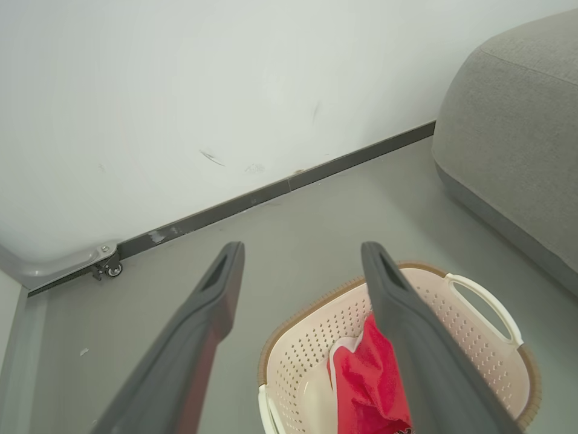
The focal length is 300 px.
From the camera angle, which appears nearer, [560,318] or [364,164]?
[560,318]

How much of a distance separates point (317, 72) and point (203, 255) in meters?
0.51

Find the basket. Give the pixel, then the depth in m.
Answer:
[309,355], 0.467 m

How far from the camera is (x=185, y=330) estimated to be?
7.3cm

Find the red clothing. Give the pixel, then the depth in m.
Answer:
(369, 374), 0.399 m

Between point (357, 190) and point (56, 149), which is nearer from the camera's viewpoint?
point (56, 149)

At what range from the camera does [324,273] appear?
636mm

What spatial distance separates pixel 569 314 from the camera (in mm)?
473

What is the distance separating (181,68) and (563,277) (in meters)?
0.77

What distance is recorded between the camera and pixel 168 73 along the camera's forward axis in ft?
1.84

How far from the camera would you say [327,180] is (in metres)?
0.84

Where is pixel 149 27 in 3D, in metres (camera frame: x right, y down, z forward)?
(-0.240, -0.325, 0.506)

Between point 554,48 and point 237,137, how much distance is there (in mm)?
591

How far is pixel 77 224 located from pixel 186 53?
0.46 m

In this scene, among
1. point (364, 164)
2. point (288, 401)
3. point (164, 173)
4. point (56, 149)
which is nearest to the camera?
point (288, 401)

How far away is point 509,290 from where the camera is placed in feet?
1.72

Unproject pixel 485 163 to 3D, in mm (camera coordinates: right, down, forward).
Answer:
(346, -94, 495)

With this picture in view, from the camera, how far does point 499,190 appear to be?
491 mm

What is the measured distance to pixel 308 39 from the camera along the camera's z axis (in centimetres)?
60.1
